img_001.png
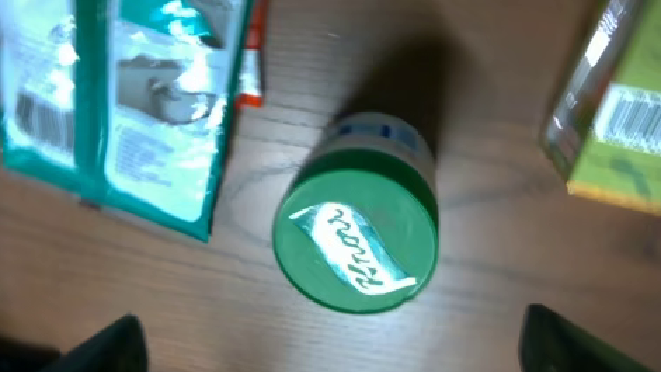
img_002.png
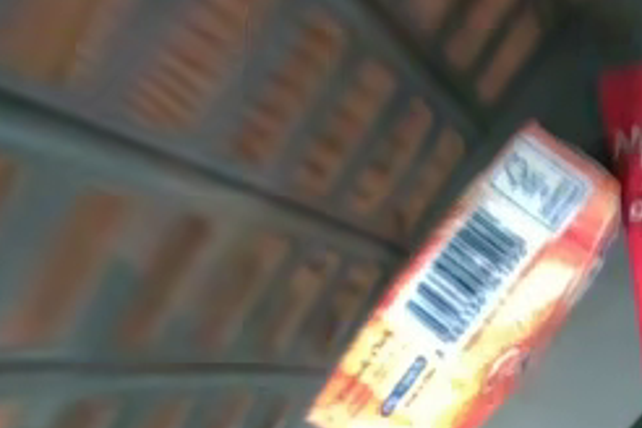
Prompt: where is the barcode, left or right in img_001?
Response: Right

